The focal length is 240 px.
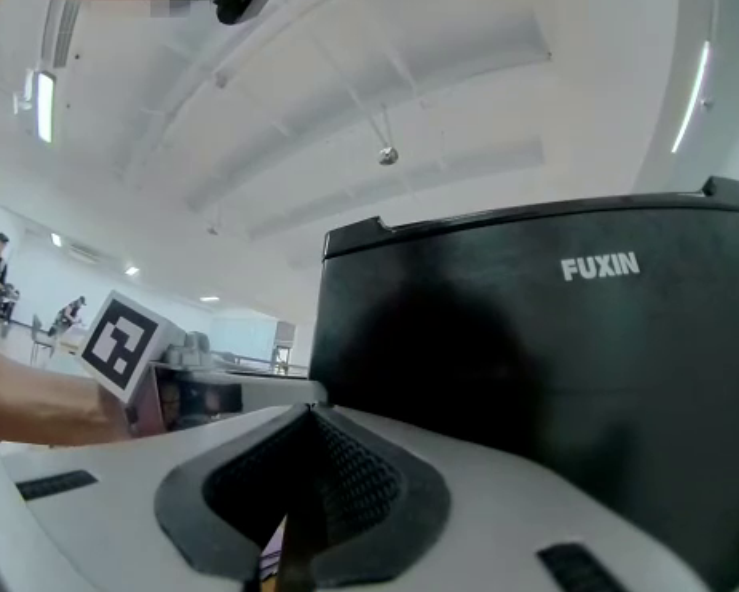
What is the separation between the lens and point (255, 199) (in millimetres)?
3910

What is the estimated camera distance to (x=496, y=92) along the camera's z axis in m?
2.09

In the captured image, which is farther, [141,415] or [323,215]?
[323,215]

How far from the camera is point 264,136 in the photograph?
256.5 cm

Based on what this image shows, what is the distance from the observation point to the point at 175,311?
5353mm

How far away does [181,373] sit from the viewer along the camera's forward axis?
139 millimetres

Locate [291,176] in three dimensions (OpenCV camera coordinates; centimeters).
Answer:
(-117.3, -190.5, 343.2)

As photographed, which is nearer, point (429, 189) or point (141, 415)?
point (141, 415)

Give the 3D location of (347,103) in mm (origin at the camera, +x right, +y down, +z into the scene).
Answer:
(-143, -2141, 2249)

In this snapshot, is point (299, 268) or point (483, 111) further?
point (299, 268)

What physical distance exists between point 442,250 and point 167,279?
21.603 feet

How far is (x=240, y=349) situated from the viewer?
6078mm

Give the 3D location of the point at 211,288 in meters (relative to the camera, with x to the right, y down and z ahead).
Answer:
(-3.918, -0.143, 5.231)

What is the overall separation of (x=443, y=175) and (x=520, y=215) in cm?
378.4

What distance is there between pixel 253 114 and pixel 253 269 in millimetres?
3887

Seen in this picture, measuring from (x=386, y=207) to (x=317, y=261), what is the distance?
246.7cm

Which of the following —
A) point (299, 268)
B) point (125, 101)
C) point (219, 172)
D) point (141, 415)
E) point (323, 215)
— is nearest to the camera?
point (141, 415)

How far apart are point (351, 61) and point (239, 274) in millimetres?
5004

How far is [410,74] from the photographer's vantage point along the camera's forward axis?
1800 millimetres

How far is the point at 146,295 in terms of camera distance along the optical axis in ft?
15.46

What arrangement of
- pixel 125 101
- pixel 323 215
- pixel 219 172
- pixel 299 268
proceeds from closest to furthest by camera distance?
pixel 125 101, pixel 219 172, pixel 323 215, pixel 299 268

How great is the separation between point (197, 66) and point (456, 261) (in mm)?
2945

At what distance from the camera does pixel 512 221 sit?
0.14 m
